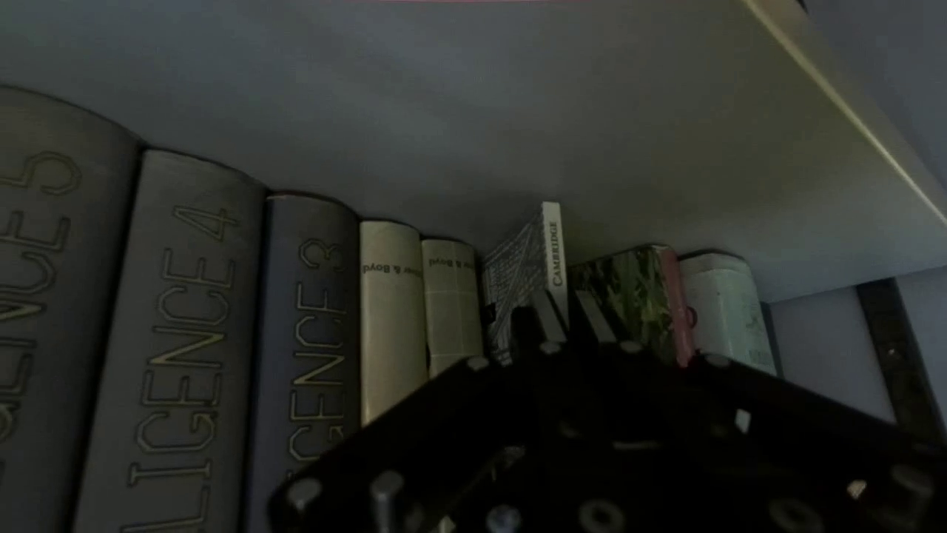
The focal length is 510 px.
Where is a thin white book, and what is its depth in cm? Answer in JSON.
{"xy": [393, 271], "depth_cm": 19.1}
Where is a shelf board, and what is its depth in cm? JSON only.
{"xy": [672, 115], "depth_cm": 13.7}
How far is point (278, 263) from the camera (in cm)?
16.5
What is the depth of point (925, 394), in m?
0.237
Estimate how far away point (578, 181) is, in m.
0.169
